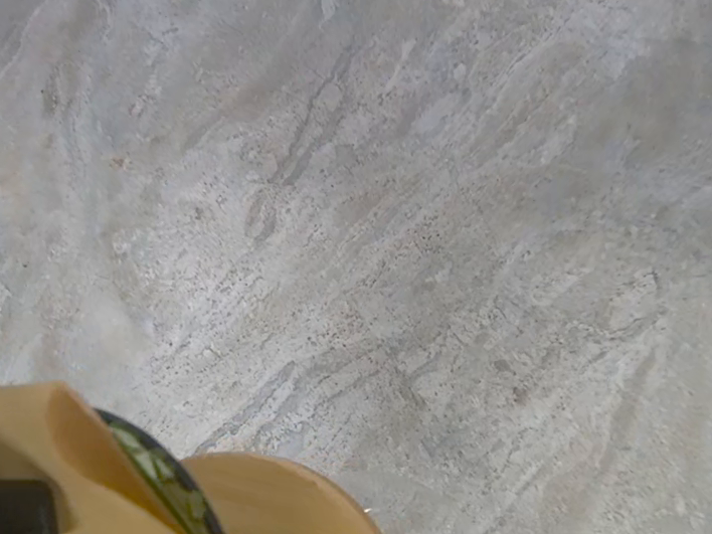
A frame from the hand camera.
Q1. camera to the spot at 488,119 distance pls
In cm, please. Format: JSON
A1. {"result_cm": 30.4}

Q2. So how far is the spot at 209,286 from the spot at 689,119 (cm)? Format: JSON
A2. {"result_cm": 22.2}

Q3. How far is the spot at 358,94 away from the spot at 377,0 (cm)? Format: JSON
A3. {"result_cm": 4.4}

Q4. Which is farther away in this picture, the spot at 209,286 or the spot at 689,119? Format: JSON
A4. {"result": "spot at 209,286"}

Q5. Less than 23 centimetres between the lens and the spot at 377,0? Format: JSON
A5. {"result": false}

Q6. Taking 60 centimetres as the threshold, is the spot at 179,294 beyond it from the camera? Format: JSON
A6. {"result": false}

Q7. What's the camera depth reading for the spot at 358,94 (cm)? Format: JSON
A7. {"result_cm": 33.5}

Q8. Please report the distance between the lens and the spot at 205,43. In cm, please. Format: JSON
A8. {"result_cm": 38.4}

